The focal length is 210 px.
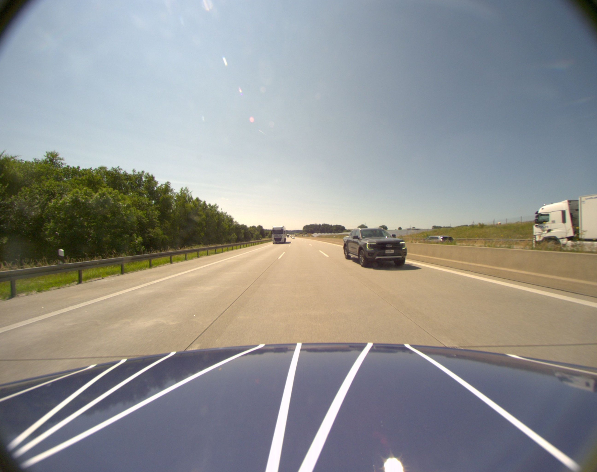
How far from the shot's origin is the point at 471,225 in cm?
4098

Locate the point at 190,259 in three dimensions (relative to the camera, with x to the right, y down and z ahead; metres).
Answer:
(-9.14, 1.75, 17.58)

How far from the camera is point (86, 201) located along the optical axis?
52.8 feet

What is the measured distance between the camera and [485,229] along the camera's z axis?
3668 cm

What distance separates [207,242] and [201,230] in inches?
375

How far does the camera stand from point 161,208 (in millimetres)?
35072

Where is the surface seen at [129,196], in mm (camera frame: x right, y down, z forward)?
(-21454, -5259, 26473)

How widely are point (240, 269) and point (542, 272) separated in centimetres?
1108

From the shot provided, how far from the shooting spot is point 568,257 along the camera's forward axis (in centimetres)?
536

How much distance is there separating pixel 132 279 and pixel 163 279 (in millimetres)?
1593

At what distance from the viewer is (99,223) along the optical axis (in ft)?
51.5

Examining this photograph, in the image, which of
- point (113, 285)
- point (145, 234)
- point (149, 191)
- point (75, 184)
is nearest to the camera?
point (113, 285)

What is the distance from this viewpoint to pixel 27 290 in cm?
770

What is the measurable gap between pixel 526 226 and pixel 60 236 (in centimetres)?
5208

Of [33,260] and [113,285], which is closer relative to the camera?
[113,285]

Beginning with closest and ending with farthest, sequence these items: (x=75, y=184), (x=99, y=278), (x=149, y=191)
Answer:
(x=99, y=278) < (x=75, y=184) < (x=149, y=191)

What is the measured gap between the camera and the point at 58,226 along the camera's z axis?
15.4 metres

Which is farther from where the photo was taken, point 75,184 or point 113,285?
point 75,184

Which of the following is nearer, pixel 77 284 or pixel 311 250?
pixel 77 284

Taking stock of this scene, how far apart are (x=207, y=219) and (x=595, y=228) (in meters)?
56.9

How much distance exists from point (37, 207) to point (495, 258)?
2971 centimetres

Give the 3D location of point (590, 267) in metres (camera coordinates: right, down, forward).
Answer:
(6.33, 0.64, 4.56)

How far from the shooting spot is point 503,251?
24.2 feet
